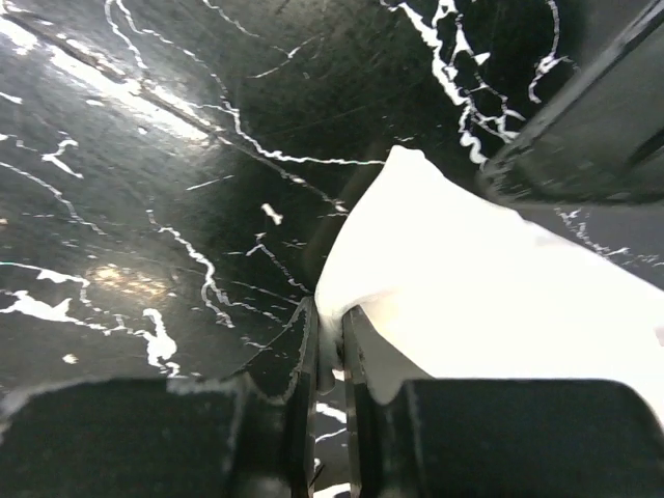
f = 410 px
(1) Is the camera closer to pixel (410,295) than to pixel (599,155)?
1) No
2) Yes
Solution: 1
(2) How far is pixel (203,67) from where the picture was taken?
1) 25.7 cm
2) 11.9 cm
Solution: 2
(3) Compute the depth of pixel (532,184) in camera coordinates.
1) 6.9 cm
2) 10.6 cm
Solution: 2
(4) Determine whether pixel (437,364) or pixel (408,215) is closer to the camera.
1) pixel (408,215)
2) pixel (437,364)
Solution: 1
